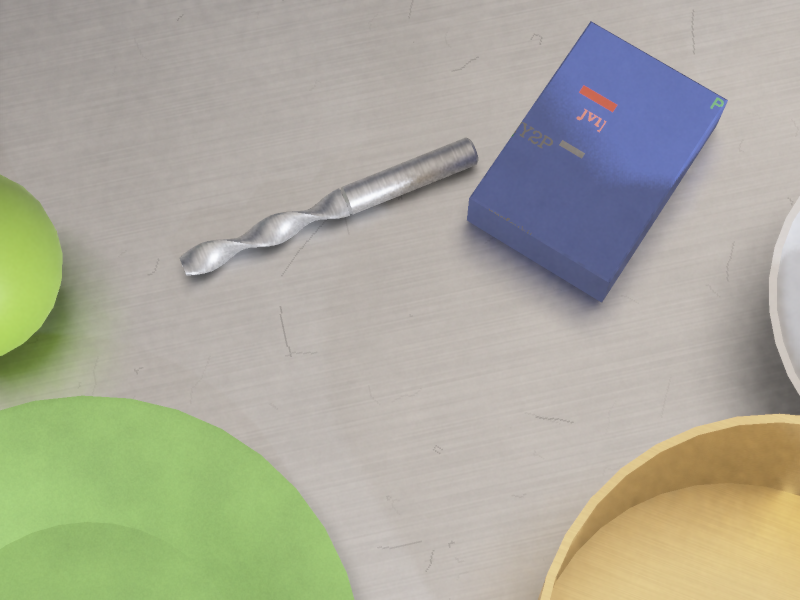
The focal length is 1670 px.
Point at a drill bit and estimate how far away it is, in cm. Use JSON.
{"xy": [337, 204], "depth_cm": 68.4}
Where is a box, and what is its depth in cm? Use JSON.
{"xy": [595, 160], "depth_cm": 67.0}
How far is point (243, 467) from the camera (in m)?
0.64
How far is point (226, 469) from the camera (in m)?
0.64
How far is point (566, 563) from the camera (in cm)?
62.7
